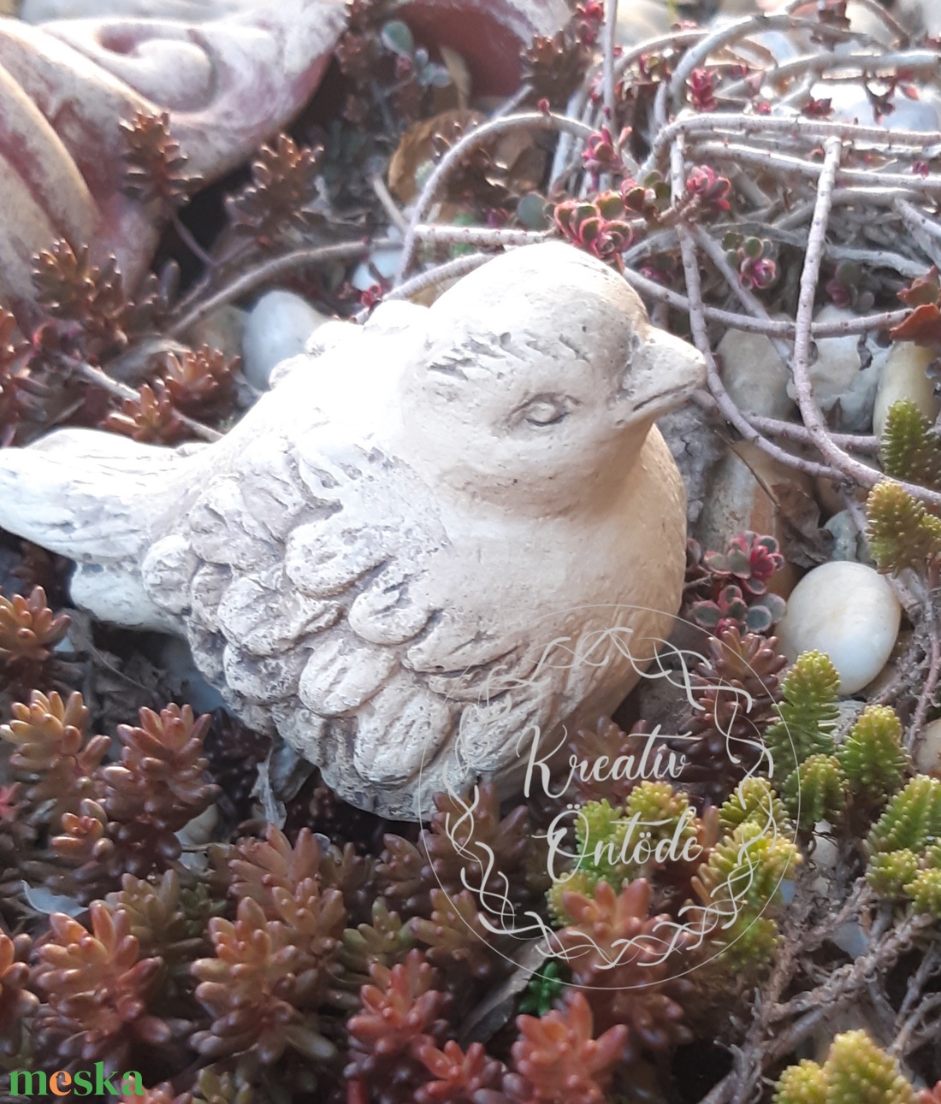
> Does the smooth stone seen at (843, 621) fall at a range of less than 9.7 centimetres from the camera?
No
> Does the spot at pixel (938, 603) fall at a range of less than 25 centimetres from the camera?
Yes
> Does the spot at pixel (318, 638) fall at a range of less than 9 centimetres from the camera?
No
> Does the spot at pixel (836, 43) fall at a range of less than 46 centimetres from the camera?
Yes
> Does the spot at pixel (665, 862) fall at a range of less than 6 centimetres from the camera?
No
